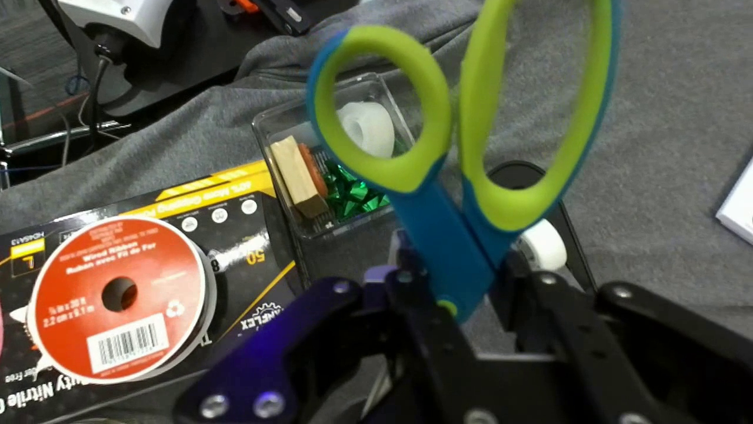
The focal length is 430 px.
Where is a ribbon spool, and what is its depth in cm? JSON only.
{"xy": [124, 302], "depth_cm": 25.9}
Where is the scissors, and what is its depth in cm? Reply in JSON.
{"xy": [463, 237], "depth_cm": 13.3}
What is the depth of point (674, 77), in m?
0.42
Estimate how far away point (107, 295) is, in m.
0.26
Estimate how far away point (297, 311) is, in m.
0.11
